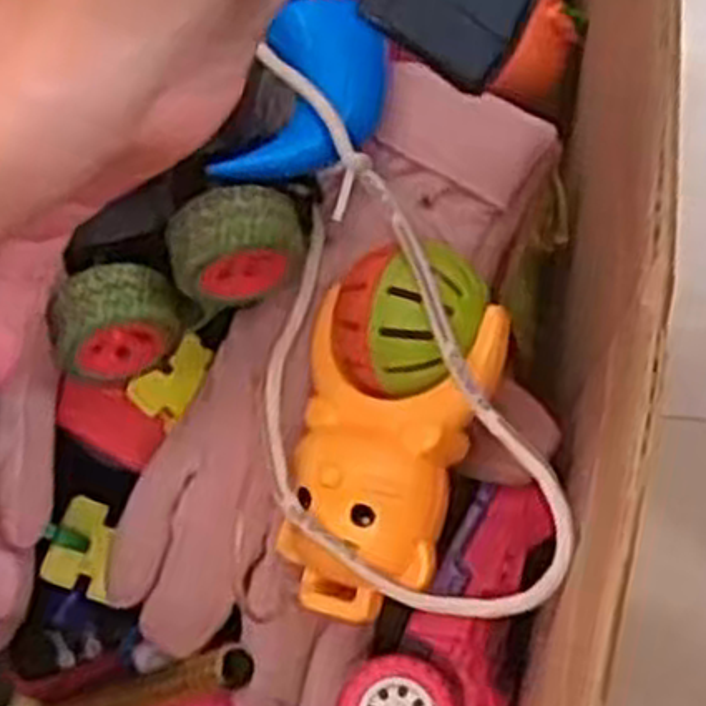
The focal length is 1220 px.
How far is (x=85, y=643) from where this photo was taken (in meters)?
0.464

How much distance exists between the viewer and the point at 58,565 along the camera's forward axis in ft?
1.441

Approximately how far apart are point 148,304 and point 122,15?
0.135 meters

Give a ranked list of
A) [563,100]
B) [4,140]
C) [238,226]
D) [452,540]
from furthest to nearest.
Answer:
1. [563,100]
2. [452,540]
3. [238,226]
4. [4,140]

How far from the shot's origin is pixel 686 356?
508mm

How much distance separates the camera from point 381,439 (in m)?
0.352

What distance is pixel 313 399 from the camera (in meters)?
0.373

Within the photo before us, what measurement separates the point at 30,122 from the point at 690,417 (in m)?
0.339

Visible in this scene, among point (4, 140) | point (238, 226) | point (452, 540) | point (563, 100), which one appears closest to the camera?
point (4, 140)

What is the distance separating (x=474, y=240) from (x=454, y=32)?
16.3 centimetres

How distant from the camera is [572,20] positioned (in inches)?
17.12

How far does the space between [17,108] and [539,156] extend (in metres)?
0.210

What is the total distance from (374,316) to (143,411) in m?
0.106

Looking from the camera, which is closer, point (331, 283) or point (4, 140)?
point (4, 140)

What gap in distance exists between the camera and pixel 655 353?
267 mm

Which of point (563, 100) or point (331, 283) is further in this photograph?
point (563, 100)

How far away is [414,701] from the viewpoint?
0.358 metres

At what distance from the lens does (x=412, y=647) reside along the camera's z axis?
14.62 inches

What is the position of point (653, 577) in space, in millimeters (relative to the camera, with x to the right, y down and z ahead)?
(125, 93, 501)

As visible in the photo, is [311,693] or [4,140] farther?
[311,693]

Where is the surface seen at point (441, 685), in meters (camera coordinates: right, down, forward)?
(0.026, 0.097, 0.358)

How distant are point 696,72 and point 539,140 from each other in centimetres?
17.7

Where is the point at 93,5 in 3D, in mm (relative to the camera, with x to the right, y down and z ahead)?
(-50, -67, 236)
